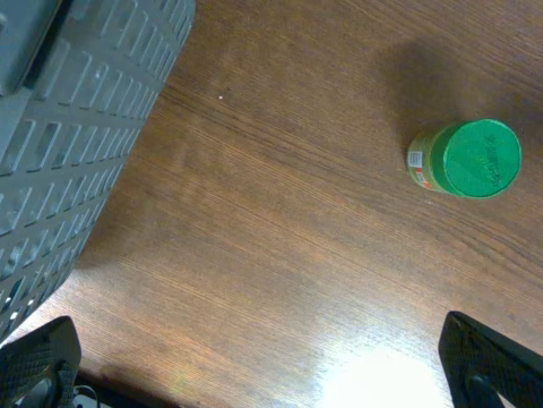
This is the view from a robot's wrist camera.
Query: Assess if pixel [438, 313] is at a larger distance from the camera than pixel [463, 334]. Return a boolean.
Result: true
Query: Assess if pixel [206, 255] is at a larger distance from the camera than pixel [489, 132]. Return a boolean.
Result: true
Query: Camera-to-pixel [381, 280] range (inches)? Number only.
Result: 16.0
Query: What's the z-distance of pixel [209, 277] from the camera (inches)? Number only.
Result: 15.9
